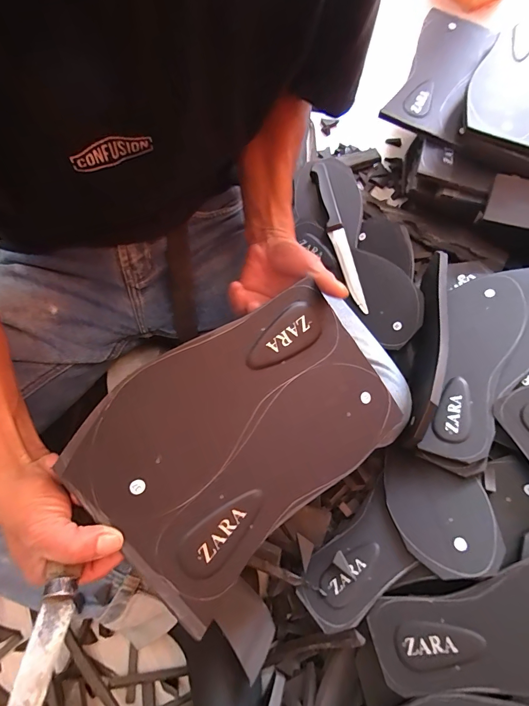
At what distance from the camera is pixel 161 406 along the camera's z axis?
0.896ft

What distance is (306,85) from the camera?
31.7cm

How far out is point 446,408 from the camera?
1.353 ft

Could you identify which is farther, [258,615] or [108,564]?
[258,615]

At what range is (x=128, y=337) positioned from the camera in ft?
1.436

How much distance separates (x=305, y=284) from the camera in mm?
322

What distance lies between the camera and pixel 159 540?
0.862 feet

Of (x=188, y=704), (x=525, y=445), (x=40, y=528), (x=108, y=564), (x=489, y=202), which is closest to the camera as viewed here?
(x=40, y=528)

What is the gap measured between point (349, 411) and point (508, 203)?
38.4 cm

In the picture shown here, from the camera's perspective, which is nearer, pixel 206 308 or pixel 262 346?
pixel 262 346

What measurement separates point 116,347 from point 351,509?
0.354 meters

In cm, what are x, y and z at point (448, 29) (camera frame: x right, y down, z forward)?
(30.7, -53.8, 58.1)

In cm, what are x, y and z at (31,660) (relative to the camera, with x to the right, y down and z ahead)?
(-14.4, 19.0, 21.6)

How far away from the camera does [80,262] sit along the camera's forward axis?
401mm

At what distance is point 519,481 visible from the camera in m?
0.386

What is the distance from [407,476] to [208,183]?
17.69 inches

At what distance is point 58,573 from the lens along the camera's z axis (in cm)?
24.2

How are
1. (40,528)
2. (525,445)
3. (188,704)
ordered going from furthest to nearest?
(188,704) → (525,445) → (40,528)

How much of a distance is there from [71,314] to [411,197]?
521mm

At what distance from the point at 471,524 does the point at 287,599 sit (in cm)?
23.5

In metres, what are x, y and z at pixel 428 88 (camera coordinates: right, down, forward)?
(0.254, -0.408, 0.540)

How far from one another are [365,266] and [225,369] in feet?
1.021

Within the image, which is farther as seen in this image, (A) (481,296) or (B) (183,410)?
(A) (481,296)
